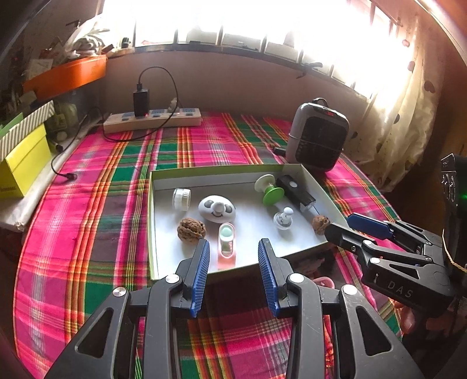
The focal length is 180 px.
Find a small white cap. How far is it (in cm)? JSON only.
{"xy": [181, 198], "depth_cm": 20.3}
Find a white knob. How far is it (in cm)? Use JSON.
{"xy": [283, 219], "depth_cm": 21.6}
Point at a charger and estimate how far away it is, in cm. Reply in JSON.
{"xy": [141, 102], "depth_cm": 34.5}
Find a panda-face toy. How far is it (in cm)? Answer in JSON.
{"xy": [217, 209], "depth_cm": 20.4}
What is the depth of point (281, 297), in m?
0.069
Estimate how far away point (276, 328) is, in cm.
13.8
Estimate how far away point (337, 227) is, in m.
0.141
